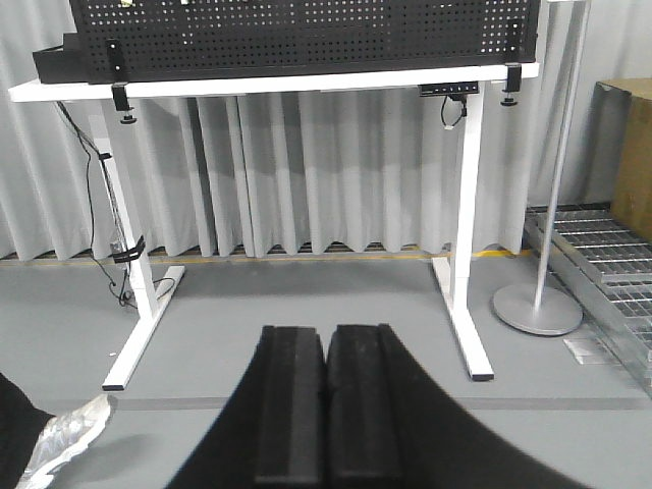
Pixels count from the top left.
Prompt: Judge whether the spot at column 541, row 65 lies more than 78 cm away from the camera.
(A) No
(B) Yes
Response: (B) Yes

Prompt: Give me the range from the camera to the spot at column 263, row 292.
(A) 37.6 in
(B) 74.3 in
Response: (B) 74.3 in

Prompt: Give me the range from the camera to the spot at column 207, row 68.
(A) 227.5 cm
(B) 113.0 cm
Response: (B) 113.0 cm

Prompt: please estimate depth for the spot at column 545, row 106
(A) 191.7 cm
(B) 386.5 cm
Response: (A) 191.7 cm

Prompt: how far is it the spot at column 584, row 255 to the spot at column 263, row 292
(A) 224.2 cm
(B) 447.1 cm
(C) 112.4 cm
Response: (C) 112.4 cm

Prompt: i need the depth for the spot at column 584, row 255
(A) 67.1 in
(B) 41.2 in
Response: (A) 67.1 in

